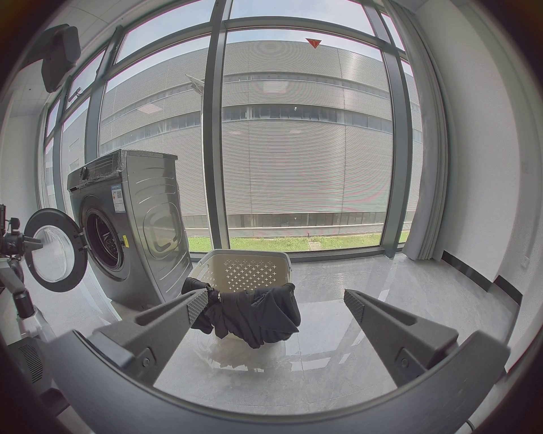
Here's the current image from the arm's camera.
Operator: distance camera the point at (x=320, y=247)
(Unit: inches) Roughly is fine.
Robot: Maybe 48 in.
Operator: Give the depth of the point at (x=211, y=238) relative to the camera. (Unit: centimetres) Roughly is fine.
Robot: I'd estimate 115 cm.
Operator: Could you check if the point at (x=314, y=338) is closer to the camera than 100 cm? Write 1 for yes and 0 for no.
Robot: 1
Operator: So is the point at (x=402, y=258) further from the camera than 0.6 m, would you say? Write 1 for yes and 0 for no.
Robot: 1
